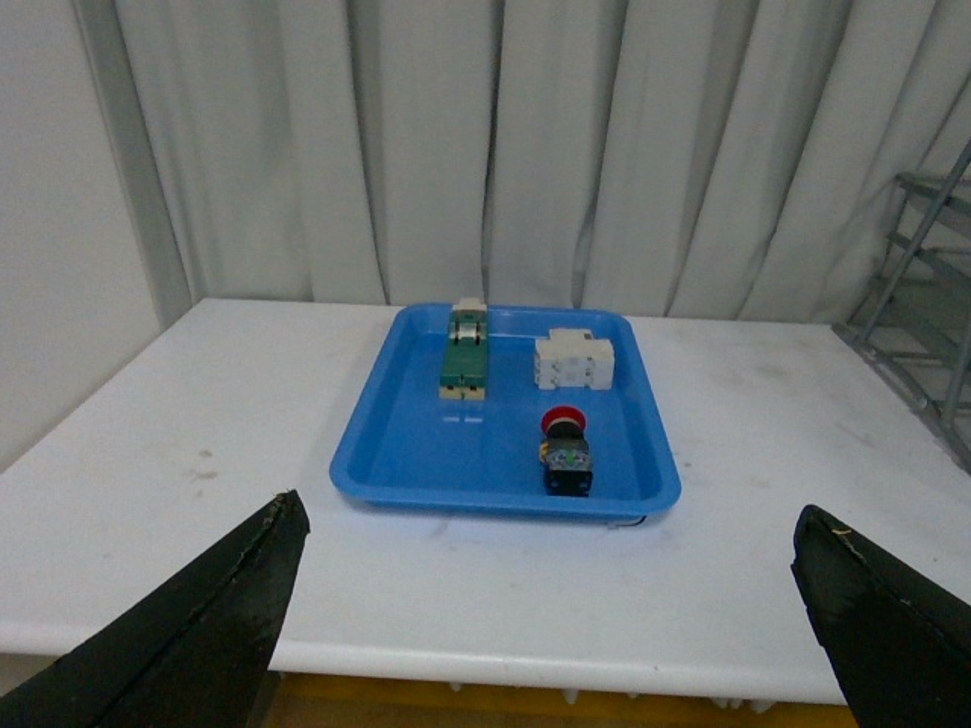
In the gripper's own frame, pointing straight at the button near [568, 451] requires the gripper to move down.
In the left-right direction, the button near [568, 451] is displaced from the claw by 5.6cm right.
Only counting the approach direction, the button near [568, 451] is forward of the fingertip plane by 29.9cm.
